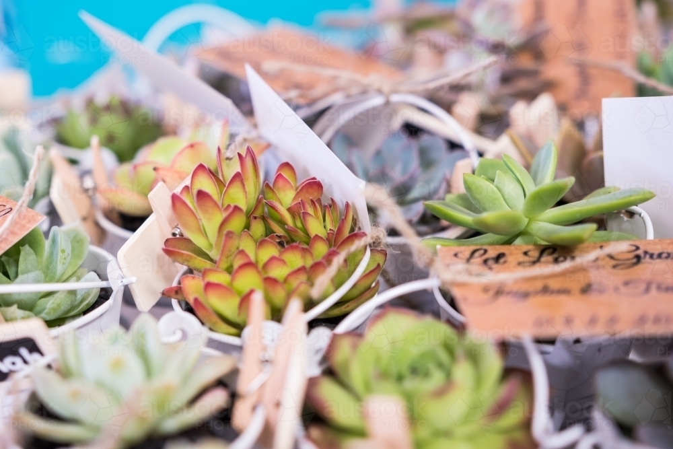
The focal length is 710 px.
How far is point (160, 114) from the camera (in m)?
0.35
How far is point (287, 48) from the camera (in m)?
0.36
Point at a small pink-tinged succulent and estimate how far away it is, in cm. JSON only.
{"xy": [262, 245], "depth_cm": 21.2}
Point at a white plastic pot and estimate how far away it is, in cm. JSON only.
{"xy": [311, 314], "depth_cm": 20.9}
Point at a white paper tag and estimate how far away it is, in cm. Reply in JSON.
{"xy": [168, 75], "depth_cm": 28.9}
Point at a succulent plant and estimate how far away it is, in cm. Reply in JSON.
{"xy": [528, 204], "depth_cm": 22.1}
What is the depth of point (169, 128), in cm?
34.2
